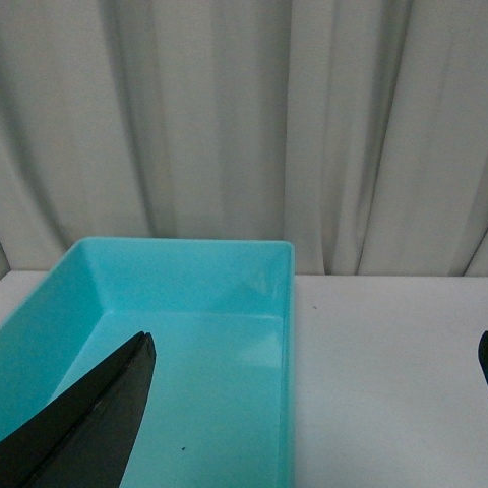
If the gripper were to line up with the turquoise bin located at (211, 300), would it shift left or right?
left
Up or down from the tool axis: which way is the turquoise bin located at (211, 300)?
down
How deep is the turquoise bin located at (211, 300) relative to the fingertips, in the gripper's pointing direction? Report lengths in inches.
12.2
